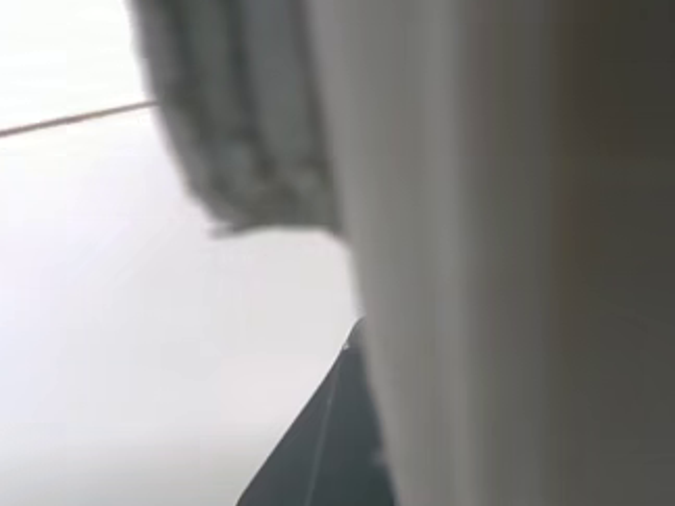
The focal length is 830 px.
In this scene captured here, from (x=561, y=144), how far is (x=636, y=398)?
1.6 cm

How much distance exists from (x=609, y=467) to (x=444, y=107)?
2.4 cm

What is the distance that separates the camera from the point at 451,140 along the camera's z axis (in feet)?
0.14

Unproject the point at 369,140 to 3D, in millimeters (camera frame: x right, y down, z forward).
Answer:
(2, -6, 45)

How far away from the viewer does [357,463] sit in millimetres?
65

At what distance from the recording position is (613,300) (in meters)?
0.04

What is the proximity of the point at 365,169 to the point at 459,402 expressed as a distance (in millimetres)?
15

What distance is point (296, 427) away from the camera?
0.228 ft

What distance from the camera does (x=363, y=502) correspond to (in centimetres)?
6.2

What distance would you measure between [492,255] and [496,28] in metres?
0.01

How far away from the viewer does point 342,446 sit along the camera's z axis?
6.6 cm

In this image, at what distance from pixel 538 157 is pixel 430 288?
1.1 centimetres

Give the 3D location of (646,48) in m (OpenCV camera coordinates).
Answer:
(0.015, -0.010, 0.038)

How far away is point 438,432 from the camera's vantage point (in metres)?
0.05

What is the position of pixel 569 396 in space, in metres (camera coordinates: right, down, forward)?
(0.014, 0.008, 0.046)

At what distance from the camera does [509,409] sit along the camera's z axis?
0.05m

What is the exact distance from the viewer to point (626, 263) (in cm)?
4.2
